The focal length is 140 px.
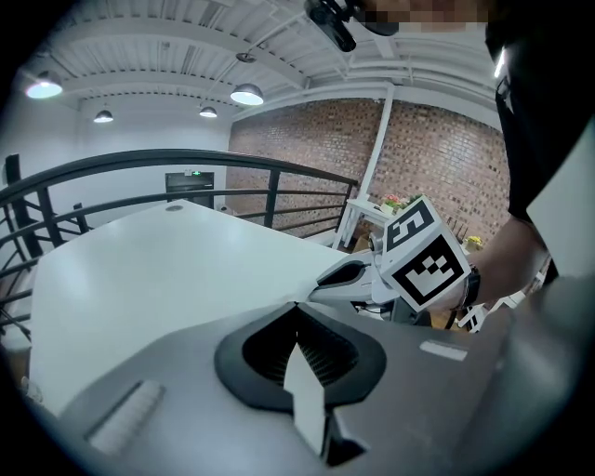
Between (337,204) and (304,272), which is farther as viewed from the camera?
(337,204)

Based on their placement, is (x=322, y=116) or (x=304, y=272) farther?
(x=322, y=116)

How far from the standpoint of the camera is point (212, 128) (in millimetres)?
3991

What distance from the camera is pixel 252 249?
334 mm

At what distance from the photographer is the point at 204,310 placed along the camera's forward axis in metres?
0.17

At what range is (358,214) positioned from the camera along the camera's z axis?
6.539ft

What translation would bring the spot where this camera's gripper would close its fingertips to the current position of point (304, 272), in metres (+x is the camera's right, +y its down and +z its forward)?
(0.005, 0.026, 0.189)

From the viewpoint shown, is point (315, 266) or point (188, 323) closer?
point (188, 323)

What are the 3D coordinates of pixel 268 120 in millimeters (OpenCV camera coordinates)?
(-806, -3107, 3105)

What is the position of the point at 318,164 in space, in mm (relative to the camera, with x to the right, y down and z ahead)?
(382, -1382, 2505)

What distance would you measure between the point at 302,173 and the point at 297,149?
2.03 m

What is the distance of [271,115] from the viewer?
299.1 centimetres

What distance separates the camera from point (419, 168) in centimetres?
145.4

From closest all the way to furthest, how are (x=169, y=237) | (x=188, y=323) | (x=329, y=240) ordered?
1. (x=188, y=323)
2. (x=169, y=237)
3. (x=329, y=240)

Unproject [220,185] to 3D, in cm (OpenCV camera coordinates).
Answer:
(-345.0, -226.9, 562.2)

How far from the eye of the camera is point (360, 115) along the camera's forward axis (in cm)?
175.5

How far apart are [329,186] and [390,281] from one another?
2.61 m

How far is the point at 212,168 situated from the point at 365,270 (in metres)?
6.64

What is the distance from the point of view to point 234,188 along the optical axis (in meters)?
5.12

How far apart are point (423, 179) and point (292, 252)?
218.7 cm

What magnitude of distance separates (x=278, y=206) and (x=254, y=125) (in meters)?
2.73

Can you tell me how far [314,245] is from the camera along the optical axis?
407 millimetres

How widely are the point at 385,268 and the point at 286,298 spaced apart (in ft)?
0.57

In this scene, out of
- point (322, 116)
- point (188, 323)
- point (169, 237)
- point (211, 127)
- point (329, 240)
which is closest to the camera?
point (188, 323)

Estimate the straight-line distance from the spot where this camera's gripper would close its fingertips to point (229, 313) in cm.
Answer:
14.5

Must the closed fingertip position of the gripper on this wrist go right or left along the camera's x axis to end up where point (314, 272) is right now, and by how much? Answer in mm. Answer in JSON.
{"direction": "right", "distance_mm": 28}

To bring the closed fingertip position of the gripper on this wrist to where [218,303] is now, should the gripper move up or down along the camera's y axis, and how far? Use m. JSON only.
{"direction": "down", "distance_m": 0.051}
